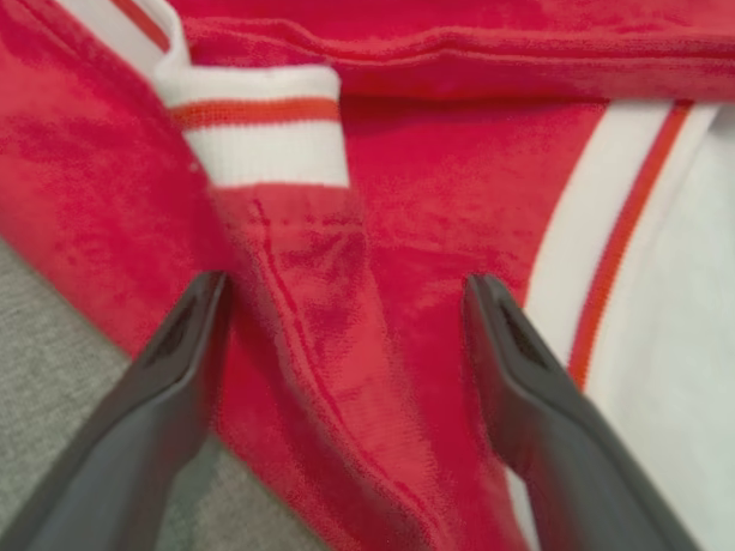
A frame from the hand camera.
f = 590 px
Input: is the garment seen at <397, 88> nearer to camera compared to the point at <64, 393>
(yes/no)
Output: no
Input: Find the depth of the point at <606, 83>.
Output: 11.7 centimeters
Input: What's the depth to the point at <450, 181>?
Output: 11.8 centimeters
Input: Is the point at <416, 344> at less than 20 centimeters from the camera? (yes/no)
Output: yes
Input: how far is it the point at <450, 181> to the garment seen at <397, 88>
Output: 2.3 centimeters
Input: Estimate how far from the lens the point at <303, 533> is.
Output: 9.6 centimeters
